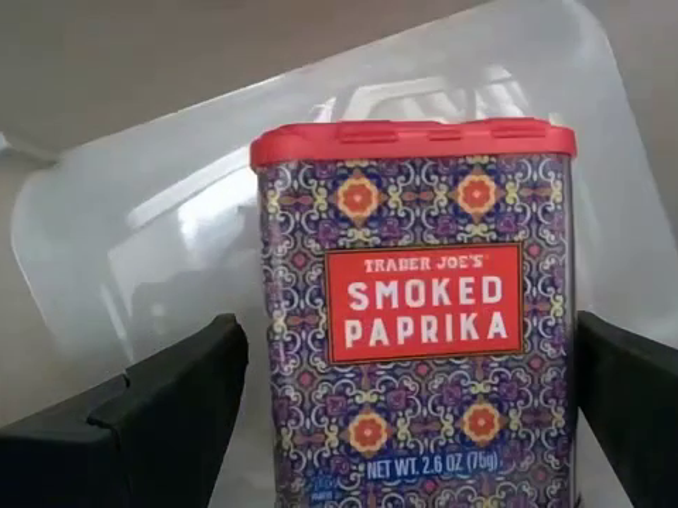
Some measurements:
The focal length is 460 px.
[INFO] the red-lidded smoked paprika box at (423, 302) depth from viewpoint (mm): 84
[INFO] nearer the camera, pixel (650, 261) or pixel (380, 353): pixel (380, 353)
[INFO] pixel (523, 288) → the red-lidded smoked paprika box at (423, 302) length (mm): 19
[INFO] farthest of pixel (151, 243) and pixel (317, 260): pixel (151, 243)
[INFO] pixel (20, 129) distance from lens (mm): 114
